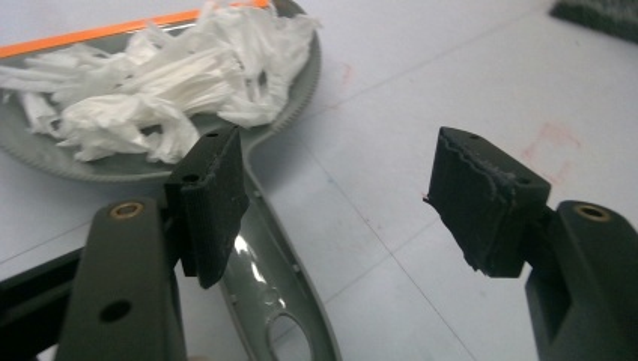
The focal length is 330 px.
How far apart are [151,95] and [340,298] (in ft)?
0.431

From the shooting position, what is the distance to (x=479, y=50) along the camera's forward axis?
0.815ft

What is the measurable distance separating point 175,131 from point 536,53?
271mm

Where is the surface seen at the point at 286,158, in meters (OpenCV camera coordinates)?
(-0.018, -0.012, 0.181)

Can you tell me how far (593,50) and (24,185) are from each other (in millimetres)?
399

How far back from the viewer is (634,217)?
0.188 metres

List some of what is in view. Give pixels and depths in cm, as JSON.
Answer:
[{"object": "grey dustpan", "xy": [297, 97], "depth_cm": 18.3}]

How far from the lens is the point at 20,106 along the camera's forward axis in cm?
15.6

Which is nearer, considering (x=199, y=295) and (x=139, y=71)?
(x=199, y=295)

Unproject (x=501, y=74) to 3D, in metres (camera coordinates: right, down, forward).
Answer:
(0.134, -0.078, 0.238)

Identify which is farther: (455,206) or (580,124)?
(580,124)

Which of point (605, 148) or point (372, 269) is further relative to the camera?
point (605, 148)

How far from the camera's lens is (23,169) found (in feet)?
0.525

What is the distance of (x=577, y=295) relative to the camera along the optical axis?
5.9 cm

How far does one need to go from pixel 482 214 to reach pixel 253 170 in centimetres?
11.8

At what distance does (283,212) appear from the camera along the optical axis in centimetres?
16.5

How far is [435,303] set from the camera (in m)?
0.151

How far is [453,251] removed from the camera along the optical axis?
165 millimetres
